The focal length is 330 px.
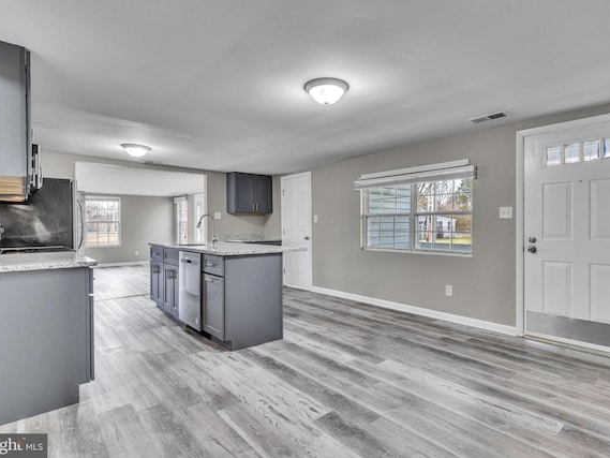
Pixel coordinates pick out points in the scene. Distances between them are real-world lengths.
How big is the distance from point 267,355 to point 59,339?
1.48 metres

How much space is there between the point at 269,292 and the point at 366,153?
8.45 ft

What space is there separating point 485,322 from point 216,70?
3523 millimetres

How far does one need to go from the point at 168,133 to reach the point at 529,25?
3.42 m

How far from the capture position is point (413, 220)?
168 inches

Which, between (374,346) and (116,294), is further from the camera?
(116,294)

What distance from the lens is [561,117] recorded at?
9.89 ft

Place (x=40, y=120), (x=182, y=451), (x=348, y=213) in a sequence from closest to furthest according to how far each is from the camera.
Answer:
(x=182, y=451) → (x=40, y=120) → (x=348, y=213)

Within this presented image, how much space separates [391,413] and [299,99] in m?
2.38

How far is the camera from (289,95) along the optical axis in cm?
271

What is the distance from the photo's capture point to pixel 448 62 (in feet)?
7.00

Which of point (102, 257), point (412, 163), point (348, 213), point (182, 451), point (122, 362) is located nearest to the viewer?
point (182, 451)

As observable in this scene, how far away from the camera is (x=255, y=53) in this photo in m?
2.06

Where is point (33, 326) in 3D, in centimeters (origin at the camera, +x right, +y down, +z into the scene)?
(-157, 56, 200)

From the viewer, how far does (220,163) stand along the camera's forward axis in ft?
18.2

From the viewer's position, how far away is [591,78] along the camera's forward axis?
7.58 ft

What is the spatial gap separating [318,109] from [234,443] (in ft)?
8.45

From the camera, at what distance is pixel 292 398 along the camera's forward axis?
2.17 meters

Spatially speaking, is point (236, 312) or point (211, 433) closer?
point (211, 433)

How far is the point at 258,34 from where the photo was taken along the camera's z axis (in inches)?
73.2

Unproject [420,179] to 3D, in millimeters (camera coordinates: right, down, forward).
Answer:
(1424, -606, 4062)

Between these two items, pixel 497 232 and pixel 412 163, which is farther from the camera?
pixel 412 163

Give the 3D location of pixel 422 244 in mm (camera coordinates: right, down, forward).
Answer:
(1496, 189, 4189)
